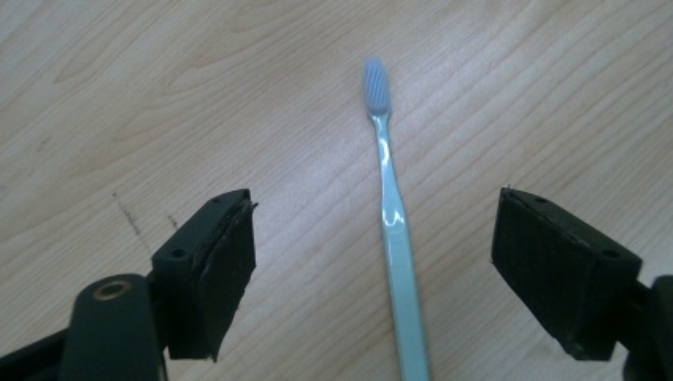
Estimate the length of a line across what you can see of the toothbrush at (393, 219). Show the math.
Actual span ≈ 1.3 cm
Edge pixels: (380, 221), (406, 218)
Span in the image = √((406 - 380)² + (221 - 218)²) = 26 px
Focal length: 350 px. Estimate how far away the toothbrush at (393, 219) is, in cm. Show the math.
Depth = focal length · actual span / span in the image = 350 · 1.3 / 26 = 17.5 cm
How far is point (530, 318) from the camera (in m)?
0.16
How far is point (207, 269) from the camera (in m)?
0.07
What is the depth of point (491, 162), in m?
0.17
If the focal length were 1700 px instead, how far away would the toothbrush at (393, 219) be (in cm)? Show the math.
Depth = focal length · actual span / span in the image = 1700 · 1.3 / 26 = 85.0 cm
